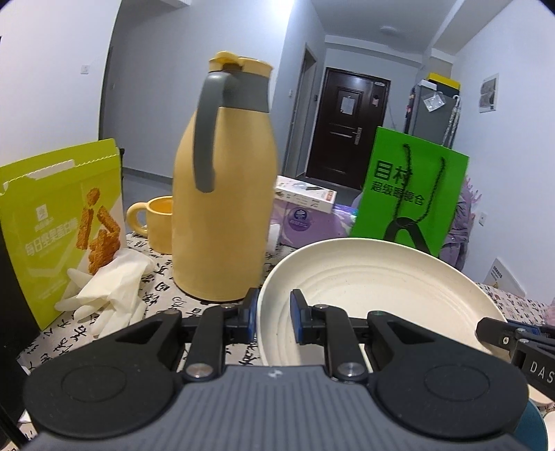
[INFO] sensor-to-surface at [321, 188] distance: 511 millimeters
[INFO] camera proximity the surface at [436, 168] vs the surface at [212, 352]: The surface at [212, 352]
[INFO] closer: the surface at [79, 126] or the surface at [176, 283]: The surface at [176, 283]
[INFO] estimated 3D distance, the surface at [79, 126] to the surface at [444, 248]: 2810 millimeters
